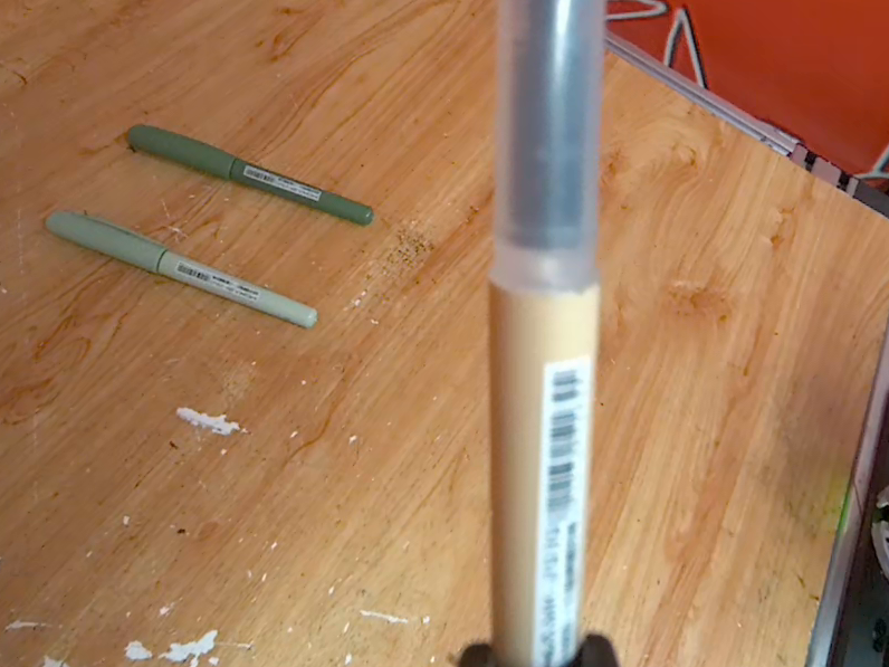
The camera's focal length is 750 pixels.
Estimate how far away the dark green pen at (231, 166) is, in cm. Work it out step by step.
Actual span: about 14.1 cm
Edge pixels: (128, 132), (373, 215)
Span in pixels = sqrt((373 - 128)^2 + (215 - 132)^2) = 259 px
Distance from the camera = focal length * actual span / span in pixels = 750 * 14.1 / 259 = 40.8 cm
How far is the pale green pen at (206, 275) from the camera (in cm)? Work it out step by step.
Actual span: about 14.1 cm
Edge pixels: (48, 216), (316, 317)
Span in pixels = sqrt((316 - 48)^2 + (317 - 216)^2) = 286 px
Distance from the camera = focal length * actual span / span in pixels = 750 * 14.1 / 286 = 37.0 cm
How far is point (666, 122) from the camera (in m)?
0.545
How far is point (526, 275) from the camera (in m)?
0.072
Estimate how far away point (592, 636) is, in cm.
8.8
